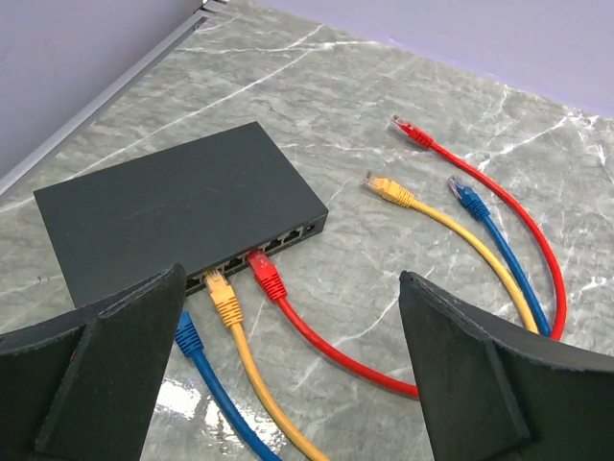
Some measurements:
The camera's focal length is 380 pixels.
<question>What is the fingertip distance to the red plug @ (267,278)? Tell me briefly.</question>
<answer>Estimated at 8.3 cm.</answer>
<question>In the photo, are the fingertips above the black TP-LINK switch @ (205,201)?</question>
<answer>No.</answer>
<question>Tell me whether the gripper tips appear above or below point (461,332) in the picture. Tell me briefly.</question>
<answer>In the picture, the gripper tips are above point (461,332).</answer>
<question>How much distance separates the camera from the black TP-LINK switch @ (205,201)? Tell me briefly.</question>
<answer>Approximately 24.5 cm.</answer>
